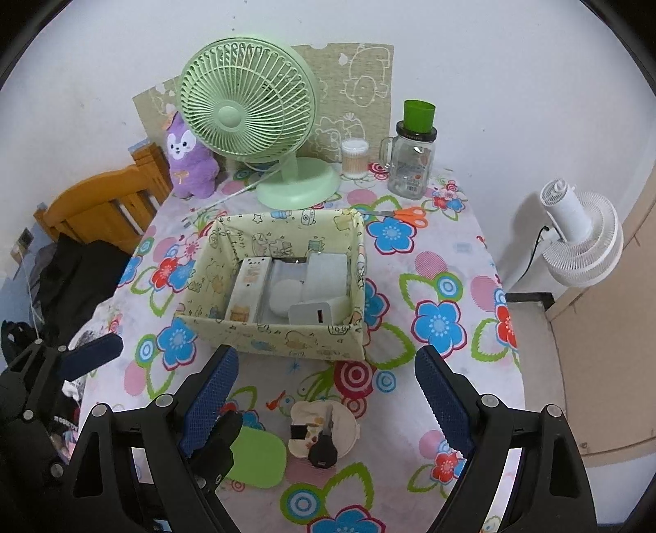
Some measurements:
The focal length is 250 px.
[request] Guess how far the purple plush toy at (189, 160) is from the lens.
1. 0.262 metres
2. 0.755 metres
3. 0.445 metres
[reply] 3
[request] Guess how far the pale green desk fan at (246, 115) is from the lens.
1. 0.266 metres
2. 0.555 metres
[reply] 1
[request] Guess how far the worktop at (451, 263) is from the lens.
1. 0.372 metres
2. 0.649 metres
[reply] 1
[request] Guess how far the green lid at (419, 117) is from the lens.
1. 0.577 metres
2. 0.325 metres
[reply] 2
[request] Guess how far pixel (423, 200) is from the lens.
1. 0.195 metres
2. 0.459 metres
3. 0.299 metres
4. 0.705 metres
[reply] 2
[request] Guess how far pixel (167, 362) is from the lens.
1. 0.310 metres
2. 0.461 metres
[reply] 1
